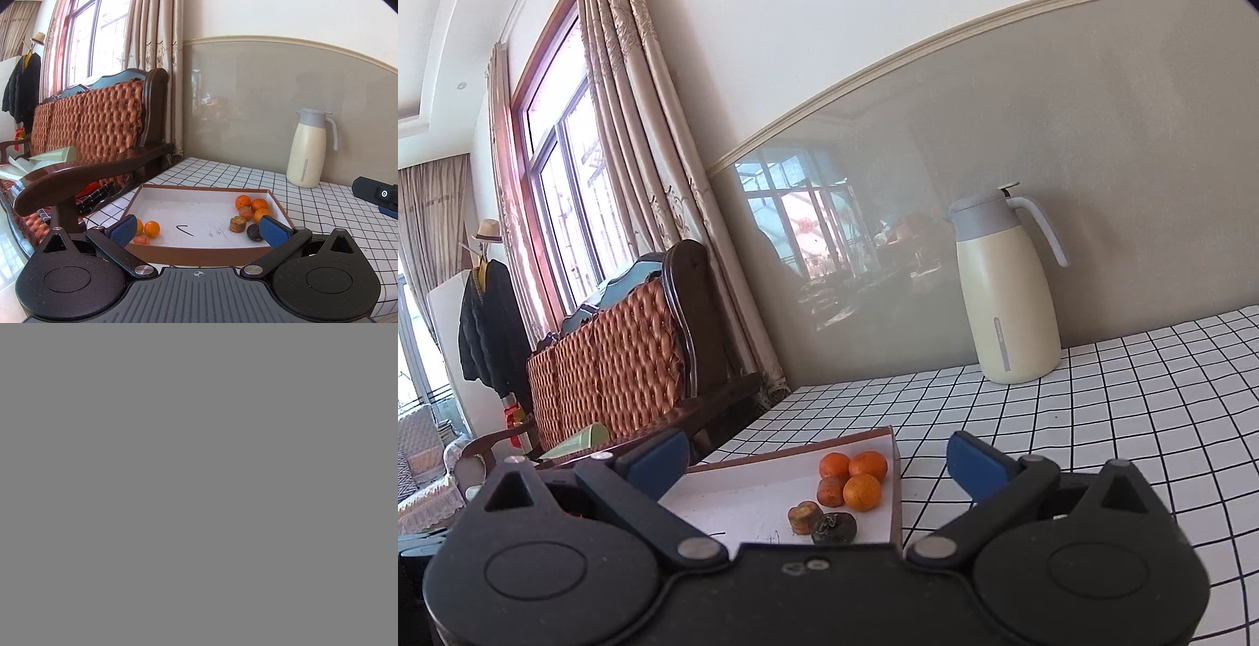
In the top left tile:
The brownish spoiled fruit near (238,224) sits 0.369 m from the camera.
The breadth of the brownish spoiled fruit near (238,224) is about 0.035 m.
